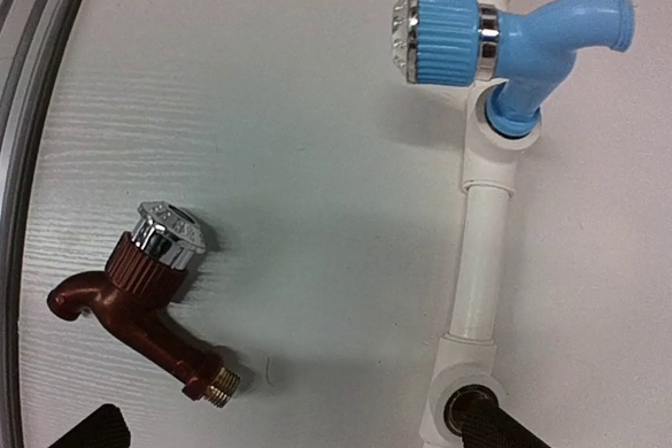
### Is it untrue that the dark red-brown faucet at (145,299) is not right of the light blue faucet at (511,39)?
no

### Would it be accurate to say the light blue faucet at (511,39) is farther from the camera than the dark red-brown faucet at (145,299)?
no

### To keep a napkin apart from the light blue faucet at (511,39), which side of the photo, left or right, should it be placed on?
left

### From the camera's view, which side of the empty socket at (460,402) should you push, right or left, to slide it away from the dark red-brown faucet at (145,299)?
left

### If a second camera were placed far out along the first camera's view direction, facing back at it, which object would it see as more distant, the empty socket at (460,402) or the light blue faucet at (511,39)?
the light blue faucet

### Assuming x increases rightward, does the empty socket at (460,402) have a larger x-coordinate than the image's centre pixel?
yes

